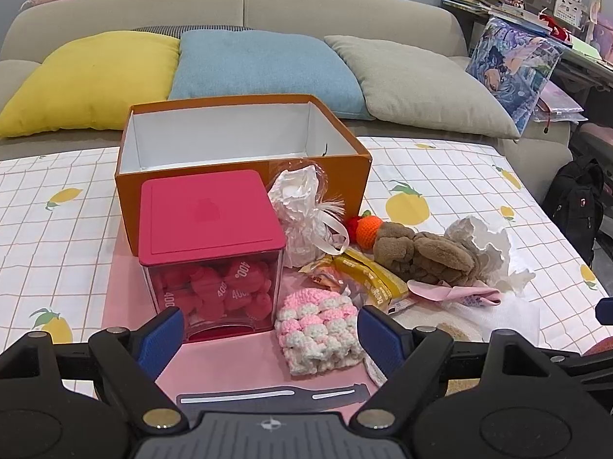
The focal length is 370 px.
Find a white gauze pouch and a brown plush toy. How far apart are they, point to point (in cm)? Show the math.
White gauze pouch: at (303, 213), depth ~ 37.5 cm
Brown plush toy: at (425, 254), depth ~ 36.1 cm
Difference across the image ~ 13.7 cm
Depth difference = 37.5 - 36.1 = 1.4 cm
Total distance = sqrt(difference across the image**2 + depth difference**2) = sqrt(13.7**2 + 1.4**2) = 13.8 cm
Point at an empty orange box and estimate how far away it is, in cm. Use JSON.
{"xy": [242, 135], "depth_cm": 57.3}
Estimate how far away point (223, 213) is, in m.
0.32
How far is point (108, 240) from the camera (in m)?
0.45
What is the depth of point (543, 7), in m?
1.18
